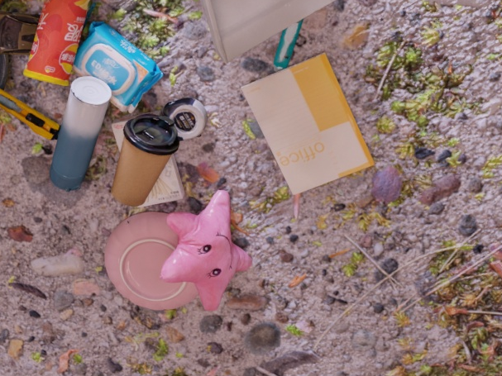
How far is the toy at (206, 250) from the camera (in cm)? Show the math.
Opposite edges: (217, 190), (216, 309)
Actual size across the line of sight ≈ 19.8 cm
Size in the image = √((217 - 216)² + (309 - 190)²) = 119 px
Focal length ≈ 760 px
Depth = focal length · actual size / size in the image = 760 · 19.8 / 119 = 126.5 cm
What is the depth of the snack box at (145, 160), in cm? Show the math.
Opposite edges: (156, 114), (135, 207)
Actual size across the line of sight ≈ 16.0 cm
Size in the image = √((156 - 135)² + (207 - 114)²) = 95 px
Depth = focal length · actual size / size in the image = 760 · 16.0 / 95 = 128.0 cm
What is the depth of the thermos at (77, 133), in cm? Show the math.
Opposite edges: (94, 77), (64, 190)
Actual size across the line of sight ≈ 19.0 cm
Size in the image = √((94 - 64)² + (190 - 77)²) = 117 px
Depth = focal length · actual size / size in the image = 760 · 19.0 / 117 = 123.4 cm
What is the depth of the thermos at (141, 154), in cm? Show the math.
Opposite edges: (155, 114), (138, 206)
Actual size across the line of sight ≈ 15.1 cm
Size in the image = √((155 - 138)² + (206 - 114)²) = 94 px
Depth = focal length · actual size / size in the image = 760 · 15.1 / 94 = 122.1 cm
